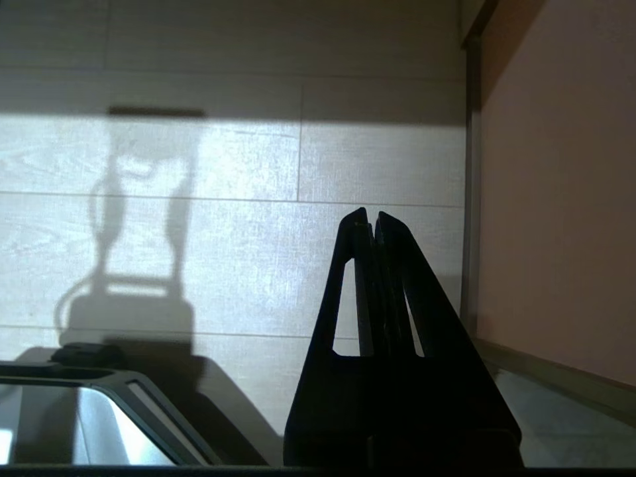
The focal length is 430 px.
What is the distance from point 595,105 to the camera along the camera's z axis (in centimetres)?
33.1

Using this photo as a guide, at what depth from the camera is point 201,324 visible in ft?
2.06

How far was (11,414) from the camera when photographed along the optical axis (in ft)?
1.24

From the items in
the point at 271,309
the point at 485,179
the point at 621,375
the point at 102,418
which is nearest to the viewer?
the point at 621,375

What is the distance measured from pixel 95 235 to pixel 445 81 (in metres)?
0.57

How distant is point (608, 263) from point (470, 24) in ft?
1.42

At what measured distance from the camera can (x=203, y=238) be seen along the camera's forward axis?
2.104ft

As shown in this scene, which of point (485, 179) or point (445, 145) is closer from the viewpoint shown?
point (485, 179)

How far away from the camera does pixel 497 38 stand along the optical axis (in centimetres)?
53.8

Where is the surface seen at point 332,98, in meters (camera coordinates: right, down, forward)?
(0.023, -0.214, 0.653)

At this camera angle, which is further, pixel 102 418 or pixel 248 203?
pixel 248 203

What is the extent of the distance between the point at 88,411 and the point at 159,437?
0.06 metres

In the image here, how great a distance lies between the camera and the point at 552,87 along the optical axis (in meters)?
0.40

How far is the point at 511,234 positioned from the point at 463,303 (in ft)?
0.53

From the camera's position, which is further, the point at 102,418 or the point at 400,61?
the point at 400,61

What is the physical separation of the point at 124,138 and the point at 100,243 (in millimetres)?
161

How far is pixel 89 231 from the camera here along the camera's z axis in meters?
0.65

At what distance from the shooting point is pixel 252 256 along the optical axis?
2.086 feet

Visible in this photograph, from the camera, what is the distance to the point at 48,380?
15.08 inches

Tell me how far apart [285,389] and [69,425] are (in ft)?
0.97

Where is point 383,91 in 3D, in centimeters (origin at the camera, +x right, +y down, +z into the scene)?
(10.1, -22.6, 65.1)

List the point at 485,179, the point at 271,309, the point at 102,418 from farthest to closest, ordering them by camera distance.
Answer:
the point at 271,309
the point at 485,179
the point at 102,418

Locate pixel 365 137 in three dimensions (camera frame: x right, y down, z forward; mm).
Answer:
(72, -153, 646)
